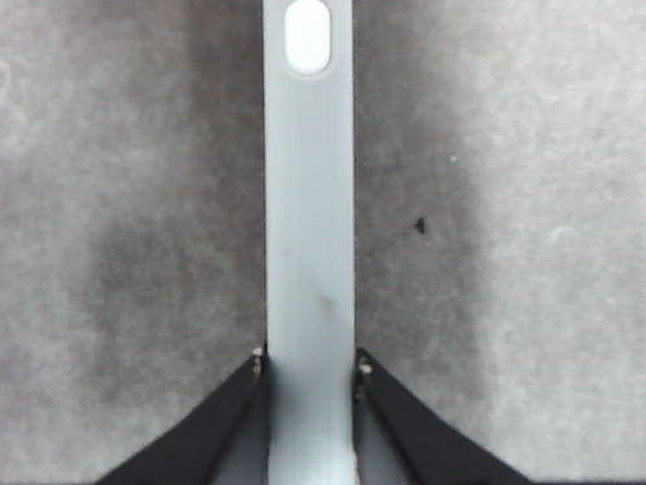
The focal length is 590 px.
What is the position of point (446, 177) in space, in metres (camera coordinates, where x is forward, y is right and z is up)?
(0.149, 0.031, 0.016)

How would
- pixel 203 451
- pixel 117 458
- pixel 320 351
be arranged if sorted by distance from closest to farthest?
pixel 203 451
pixel 320 351
pixel 117 458

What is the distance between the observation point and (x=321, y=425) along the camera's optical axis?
114 mm

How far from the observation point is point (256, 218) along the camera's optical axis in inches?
5.64

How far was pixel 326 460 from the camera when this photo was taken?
0.114m

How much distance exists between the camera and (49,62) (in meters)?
0.141

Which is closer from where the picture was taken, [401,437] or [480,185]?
[401,437]

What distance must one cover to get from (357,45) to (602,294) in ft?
0.286

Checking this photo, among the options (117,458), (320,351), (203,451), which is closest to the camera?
(203,451)

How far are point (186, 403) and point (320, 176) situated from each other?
6.3cm

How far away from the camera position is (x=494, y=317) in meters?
0.147

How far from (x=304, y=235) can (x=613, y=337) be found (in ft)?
0.286

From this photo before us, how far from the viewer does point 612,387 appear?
0.149 metres

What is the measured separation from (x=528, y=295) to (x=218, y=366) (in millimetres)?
78

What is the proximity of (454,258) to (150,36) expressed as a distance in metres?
0.092

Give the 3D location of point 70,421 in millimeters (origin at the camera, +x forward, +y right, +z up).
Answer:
(135, -58, -41)

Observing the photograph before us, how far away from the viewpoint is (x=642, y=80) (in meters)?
0.158

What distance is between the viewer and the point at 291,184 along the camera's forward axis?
11.5 cm

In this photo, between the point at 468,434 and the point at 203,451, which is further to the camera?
the point at 468,434

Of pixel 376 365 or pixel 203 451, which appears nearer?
pixel 203 451

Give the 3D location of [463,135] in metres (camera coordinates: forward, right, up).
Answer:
(0.150, 0.035, 0.027)

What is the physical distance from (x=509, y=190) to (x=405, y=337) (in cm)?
4.5

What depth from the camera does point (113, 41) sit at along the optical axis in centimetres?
14.4
